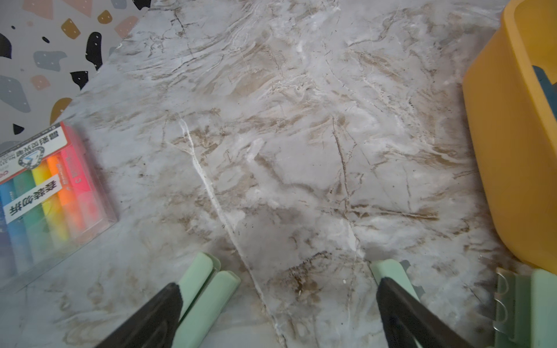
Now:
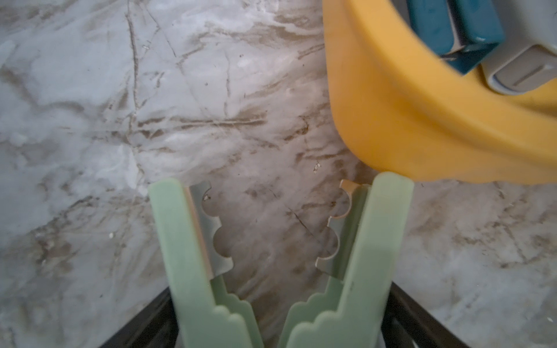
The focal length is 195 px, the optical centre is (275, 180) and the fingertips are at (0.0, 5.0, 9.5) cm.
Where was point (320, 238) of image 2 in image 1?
[490, 309]
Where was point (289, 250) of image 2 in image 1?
[469, 314]
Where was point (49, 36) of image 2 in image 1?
[285, 139]
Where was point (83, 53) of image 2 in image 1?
[308, 153]
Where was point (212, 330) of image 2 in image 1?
out of view
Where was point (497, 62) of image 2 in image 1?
out of view
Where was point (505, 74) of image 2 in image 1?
out of view
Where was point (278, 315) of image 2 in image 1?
out of view
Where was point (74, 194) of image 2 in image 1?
[314, 248]
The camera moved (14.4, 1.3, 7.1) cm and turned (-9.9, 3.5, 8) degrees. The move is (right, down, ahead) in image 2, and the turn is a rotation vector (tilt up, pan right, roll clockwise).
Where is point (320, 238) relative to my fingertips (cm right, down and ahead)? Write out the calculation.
In image 1: (490, 309)
Lens distortion: small
Without the rotation = (490, 309) rotated by (9.9, -3.5, -8) degrees = (462, 234)
Shift in x = 462 - 320 = 142 px
Pixels from centre = 462 - 275 = 187 px
Depth = (focal length * move right - pixels from centre * move ahead) / shift = (195 * 14.4 - 187 * 7.1) / 142 = (2808 - 1327.7) / 142 = 1480.3 / 142 = 10.4 cm
Right of the camera ≈ 2.4 cm
Down from the camera ≈ 2.9 cm
From the fingertips = (right, down, depth) - fingertips = (2.4, 2.9, 10.4) - (0.0, 5.0, 9.5) = (2.4, -2.1, 0.9) cm
Between the fingers? no
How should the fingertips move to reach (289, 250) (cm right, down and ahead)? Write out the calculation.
In image 1: (469, 314)
Lens distortion: small
Without the rotation = (469, 314) rotated by (9.9, -3.5, -8) degrees = (445, 241)
Shift in x = 445 - 289 = 156 px
Pixels from centre = 445 - 275 = 170 px
Depth = (focal length * move right - pixels from centre * move ahead) / shift = (195 * 14.4 - 170 * 7.1) / 156 = (2808 - 1207) / 156 = 1601 / 156 = 10.3 cm
Right of the camera ≈ 0.7 cm
Down from the camera ≈ 3.5 cm
From the fingertips = (right, down, depth) - fingertips = (0.7, 3.5, 10.3) - (0.0, 5.0, 9.5) = (0.7, -1.5, 0.8) cm
Between the fingers? maybe
